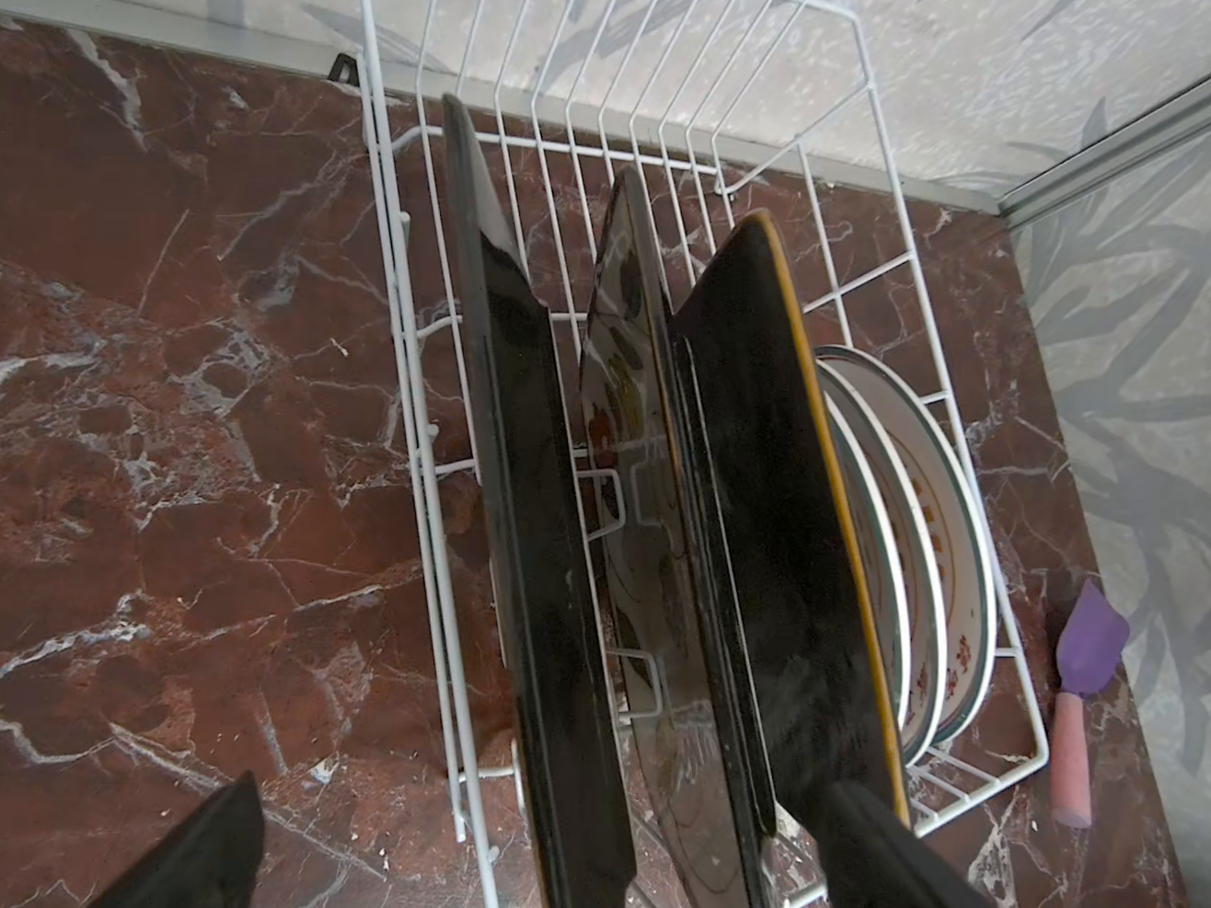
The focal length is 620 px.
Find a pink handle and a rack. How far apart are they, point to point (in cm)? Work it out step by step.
Pink handle: at (1072, 804), depth ≈ 48.2 cm
Rack: at (612, 98), depth ≈ 46.8 cm
Gap in the image plane ≈ 62.0 cm
Depth gap = 48.2 - 46.8 = 1.4 cm
Distance = √(gap in the image plane² + depth gap²) = √(62.0² + 1.4²) = 62.0 cm
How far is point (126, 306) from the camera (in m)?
0.301
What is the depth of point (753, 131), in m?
0.542
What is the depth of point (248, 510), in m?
0.305
